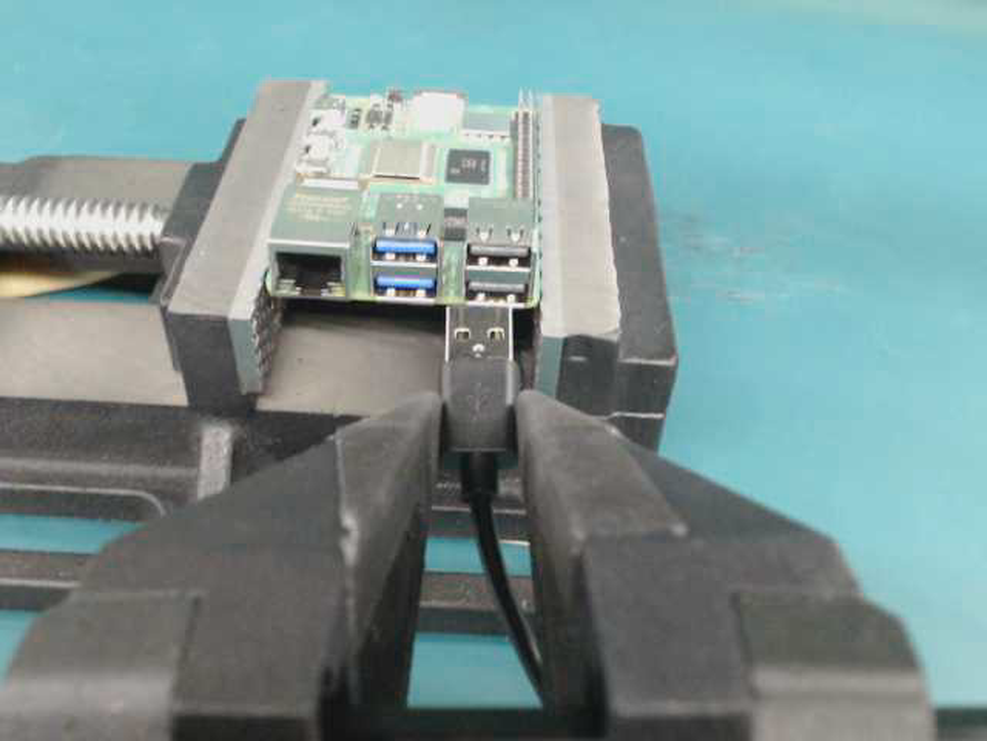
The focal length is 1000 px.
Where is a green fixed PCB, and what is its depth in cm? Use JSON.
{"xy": [409, 204], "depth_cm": 20.1}
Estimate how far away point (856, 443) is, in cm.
25.6
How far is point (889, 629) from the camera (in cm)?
7.2
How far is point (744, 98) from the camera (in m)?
0.394
